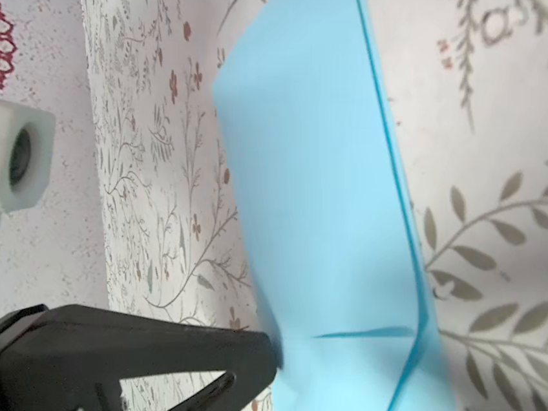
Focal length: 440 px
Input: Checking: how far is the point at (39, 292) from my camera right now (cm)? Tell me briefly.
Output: Roughly 67.4 centimetres from the viewpoint.
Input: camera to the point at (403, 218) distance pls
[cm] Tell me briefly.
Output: Approximately 10.0 centimetres.
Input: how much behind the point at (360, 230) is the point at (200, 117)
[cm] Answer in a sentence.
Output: Depth difference is 11.2 centimetres.
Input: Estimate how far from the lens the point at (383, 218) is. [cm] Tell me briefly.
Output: 10.7 centimetres, roughly.
